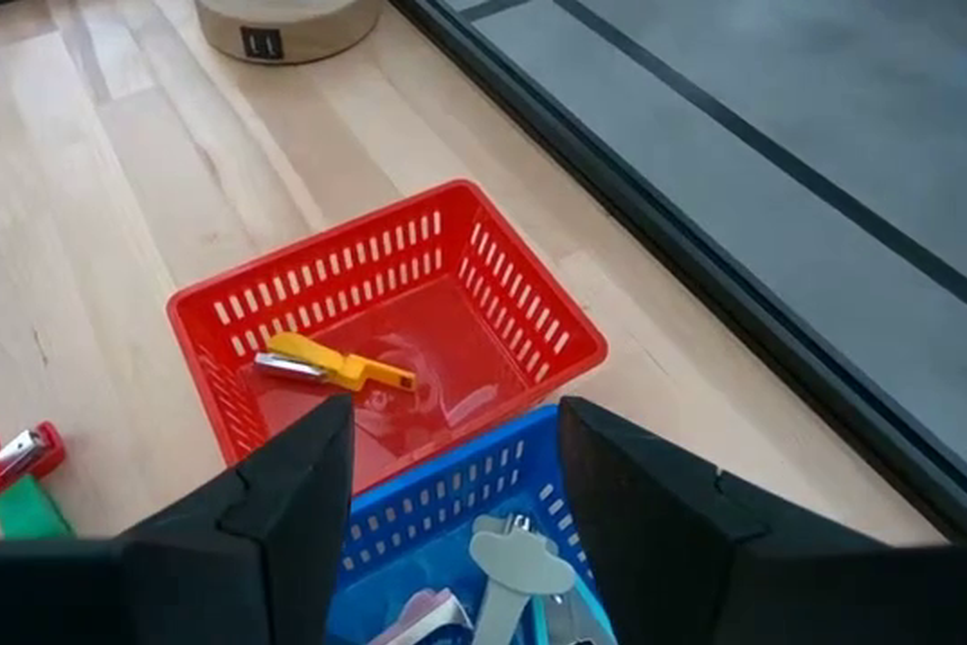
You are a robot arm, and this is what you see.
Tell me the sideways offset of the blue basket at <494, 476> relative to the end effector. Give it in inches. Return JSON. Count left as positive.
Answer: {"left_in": -1}
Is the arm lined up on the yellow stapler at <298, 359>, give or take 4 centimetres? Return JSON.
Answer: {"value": false}
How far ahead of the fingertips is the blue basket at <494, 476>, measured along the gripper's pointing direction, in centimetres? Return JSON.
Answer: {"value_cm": 11}
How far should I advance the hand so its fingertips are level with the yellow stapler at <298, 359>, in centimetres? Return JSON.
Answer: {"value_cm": 16}
